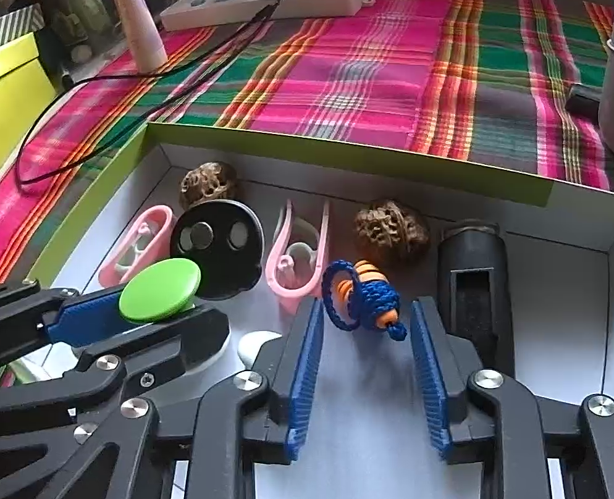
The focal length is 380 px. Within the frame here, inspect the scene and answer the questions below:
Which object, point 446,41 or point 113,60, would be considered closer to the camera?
point 446,41

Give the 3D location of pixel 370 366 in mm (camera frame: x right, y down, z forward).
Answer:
(21, 41, 128)

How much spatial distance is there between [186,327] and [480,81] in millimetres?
214

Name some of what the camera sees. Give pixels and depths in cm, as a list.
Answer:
- black block [474,292]: 11.0 cm
- green-capped knob [160,290]: 12.8 cm

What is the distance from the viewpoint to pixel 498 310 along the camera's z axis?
10.5cm

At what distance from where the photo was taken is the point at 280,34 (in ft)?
0.97

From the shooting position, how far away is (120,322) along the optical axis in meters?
0.13

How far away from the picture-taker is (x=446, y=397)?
7.1 centimetres

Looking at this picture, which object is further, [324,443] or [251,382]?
[324,443]

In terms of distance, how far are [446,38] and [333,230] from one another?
195mm

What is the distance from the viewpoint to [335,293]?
0.426 ft

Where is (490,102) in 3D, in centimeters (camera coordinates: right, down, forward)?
(10.3, -8.3, 18.6)

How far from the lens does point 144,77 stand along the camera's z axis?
306 mm

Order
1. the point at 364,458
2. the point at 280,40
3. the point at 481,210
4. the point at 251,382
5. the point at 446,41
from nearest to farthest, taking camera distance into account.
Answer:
the point at 251,382
the point at 364,458
the point at 481,210
the point at 446,41
the point at 280,40

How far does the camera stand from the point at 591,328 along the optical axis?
109 mm

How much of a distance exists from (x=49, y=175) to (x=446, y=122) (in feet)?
0.97

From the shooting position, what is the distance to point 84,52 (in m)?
0.43

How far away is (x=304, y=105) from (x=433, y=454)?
0.20 meters
